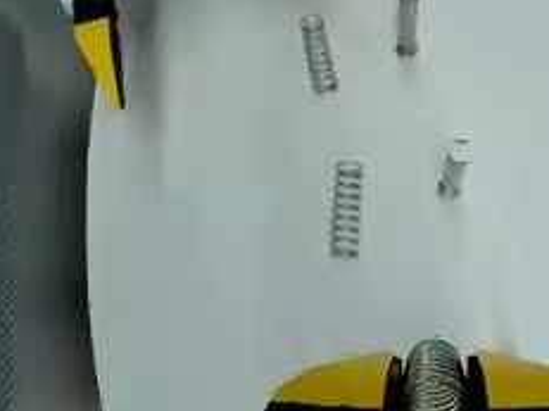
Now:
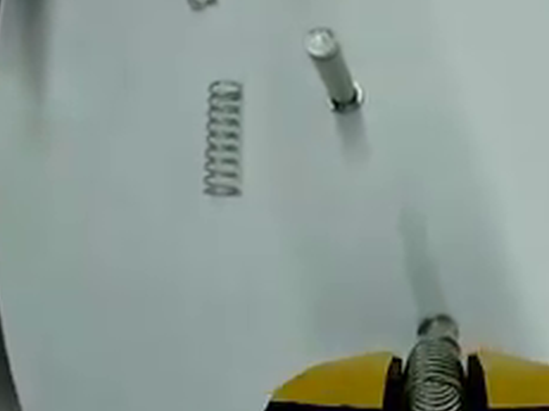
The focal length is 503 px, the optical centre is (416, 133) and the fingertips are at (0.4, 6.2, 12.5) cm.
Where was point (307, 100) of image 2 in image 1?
[419, 186]
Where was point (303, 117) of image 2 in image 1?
[415, 199]
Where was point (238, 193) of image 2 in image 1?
[357, 256]
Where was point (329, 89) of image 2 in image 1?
[440, 178]
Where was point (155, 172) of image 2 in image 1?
[281, 231]
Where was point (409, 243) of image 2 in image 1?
[496, 311]
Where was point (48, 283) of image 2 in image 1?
[157, 317]
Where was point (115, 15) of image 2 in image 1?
[237, 83]
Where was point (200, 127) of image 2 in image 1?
[327, 198]
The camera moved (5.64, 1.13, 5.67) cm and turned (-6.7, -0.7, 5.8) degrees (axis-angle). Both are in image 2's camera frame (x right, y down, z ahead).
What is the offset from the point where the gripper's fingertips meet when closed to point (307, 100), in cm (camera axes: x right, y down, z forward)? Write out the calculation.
Match in image 1: (419, 186)
Lens distortion: small
Without the rotation = (419, 186) rotated by (6.7, 0.7, -5.8) degrees = (427, 126)
Disparity in x = 427 − 307 = 120 px
Pixels from centre = 427 − 416 = 11 px
Depth = (focal length × move right − pixels from centre × move ahead) ÷ disparity = (503 × 5.64 − 11 × 5.67) ÷ 120 = (2836.92 − 62.37) ÷ 120 = 2774.55 ÷ 120 = 23.1 cm
Right of the camera = (x − centre x) × depth ÷ focal length = (307 − 416) × 23.1 ÷ 503 = -5.0 cm
Down from the camera = (y − centre y) × depth ÷ focal length = (100 − 133) × 23.1 ÷ 503 = -1.5 cm
From the fingertips = (right, down, depth) − fingertips = (-5.0, -1.5, 23.1) − (0.4, 6.2, 12.5) = (-5.4, -7.7, 10.6) cm
Between the fingers? no
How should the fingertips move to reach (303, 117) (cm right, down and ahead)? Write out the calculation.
Match in image 1: (415, 199)
Lens distortion: small
Without the rotation = (415, 199) rotated by (6.7, 0.7, -5.8) degrees = (425, 139)
Disparity in x = 425 − 303 = 122 px
Pixels from centre = 425 − 416 = 9 px
Depth = (focal length × move right − pixels from centre × move ahead) ÷ disparity = (503 × 5.64 − 9 × 5.67) ÷ 122 = (2836.92 − 51.03) ÷ 122 = 2785.89 ÷ 122 = 22.8 cm
Right of the camera ≈ -5.3 cm
Down from the camera ≈ -0.7 cm
From the fingertips = (right, down, depth) − fingertips = (-5.3, -0.7, 22.8) − (0.4, 6.2, 12.5) = (-5.7, -6.9, 10.3) cm
Between the fingers? no
